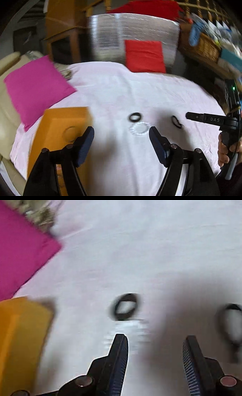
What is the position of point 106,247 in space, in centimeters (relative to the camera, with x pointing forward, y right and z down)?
(44.5, -3.1, -10.6)

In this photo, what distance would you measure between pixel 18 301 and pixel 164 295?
0.282 m

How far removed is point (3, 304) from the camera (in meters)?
0.447

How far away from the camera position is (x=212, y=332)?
8.39 inches

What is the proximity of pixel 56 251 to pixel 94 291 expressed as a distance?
305 mm

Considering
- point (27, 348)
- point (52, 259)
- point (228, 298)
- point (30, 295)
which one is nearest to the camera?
point (228, 298)

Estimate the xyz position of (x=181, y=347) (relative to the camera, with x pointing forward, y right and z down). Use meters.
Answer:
(0.227, 0.064, 0.055)

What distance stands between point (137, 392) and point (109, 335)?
0.096 meters

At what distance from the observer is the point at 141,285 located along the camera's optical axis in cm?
31.5

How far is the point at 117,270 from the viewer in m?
0.371

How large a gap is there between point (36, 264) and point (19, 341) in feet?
1.079

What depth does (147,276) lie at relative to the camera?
0.319 meters

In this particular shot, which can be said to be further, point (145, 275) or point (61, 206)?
point (61, 206)

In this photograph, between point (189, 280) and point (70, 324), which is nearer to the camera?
point (189, 280)

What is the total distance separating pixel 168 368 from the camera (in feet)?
0.728

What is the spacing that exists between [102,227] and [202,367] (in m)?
0.495

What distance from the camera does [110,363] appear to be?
96 mm

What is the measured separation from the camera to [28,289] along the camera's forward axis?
55.6cm

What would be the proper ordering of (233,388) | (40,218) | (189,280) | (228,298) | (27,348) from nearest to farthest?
1. (233,388)
2. (228,298)
3. (189,280)
4. (27,348)
5. (40,218)

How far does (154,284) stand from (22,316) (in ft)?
0.719

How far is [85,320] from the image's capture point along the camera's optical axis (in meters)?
0.345

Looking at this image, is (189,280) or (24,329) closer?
(189,280)

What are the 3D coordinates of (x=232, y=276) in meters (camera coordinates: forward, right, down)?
(0.232, 0.132, -0.024)
